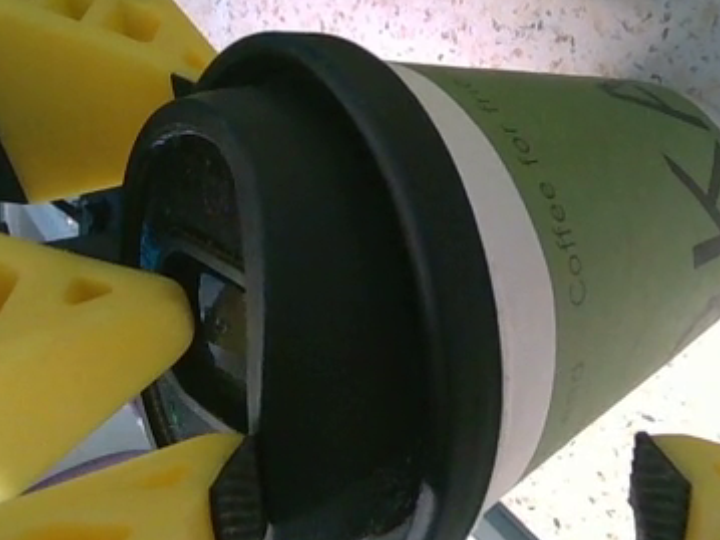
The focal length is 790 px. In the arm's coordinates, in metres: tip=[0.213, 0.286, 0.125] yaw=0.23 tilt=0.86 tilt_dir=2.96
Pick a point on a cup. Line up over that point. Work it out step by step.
Cup: pixel (634, 213)
Where the gripper would land: (447, 472)
Offset right in the image ≈ -0.006 m, after correcting for the viewing angle (in raw pixels, the point is right of the landing spot)
Offset up in the image ≈ 0.024 m
Image right, in the arm's axes = (cos(yaw), sin(yaw)) = (cos(0.23), sin(0.23)) = (0.974, 0.228)
Image up, in the arm's axes = (-sin(yaw), cos(yaw)) = (-0.228, 0.974)
Move = offset right × image right + offset up × image up = -0.006 × (0.974, 0.228) + 0.024 × (-0.228, 0.974) = (-0.011, 0.022) m
New position = tip + move = (0.213, 0.286) + (-0.011, 0.022) = (0.202, 0.308) m
Length of the move = √((-0.011)² + 0.022²) = 0.025 m
Lined up before the move (within 0.02 m)? 0.025 ≥ 0.02, so no
